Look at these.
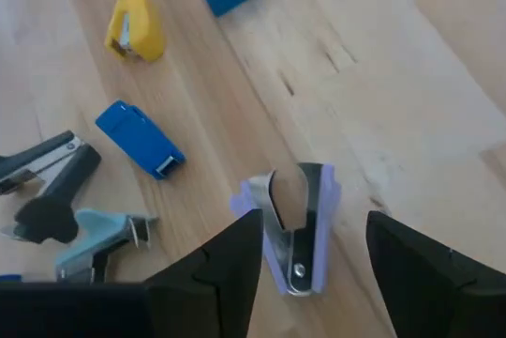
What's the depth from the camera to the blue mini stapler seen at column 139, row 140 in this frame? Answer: I'd estimate 5.6 in.
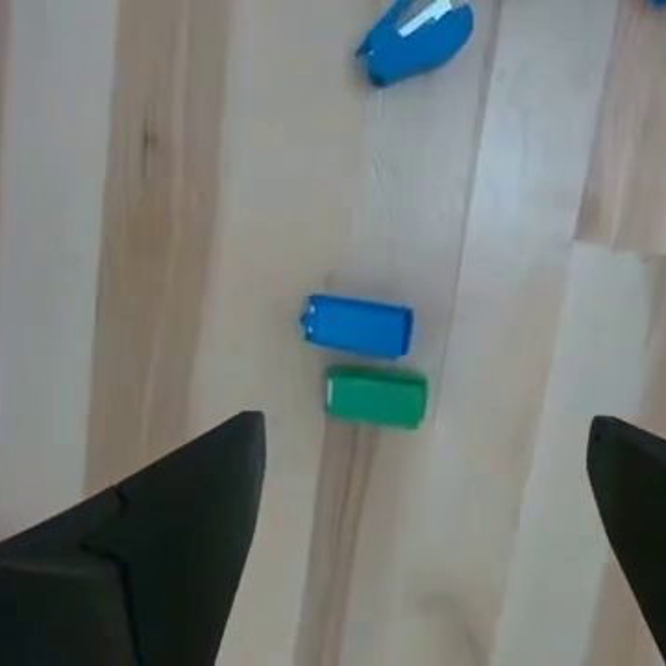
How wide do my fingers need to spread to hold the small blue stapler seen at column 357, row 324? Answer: 0.8 in wide.
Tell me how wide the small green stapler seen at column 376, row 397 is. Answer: 0.9 in or so.
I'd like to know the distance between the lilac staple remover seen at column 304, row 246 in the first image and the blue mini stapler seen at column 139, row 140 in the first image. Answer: roughly 3.6 in
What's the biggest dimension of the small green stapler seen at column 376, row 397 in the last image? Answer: Looks like 1.4 in.
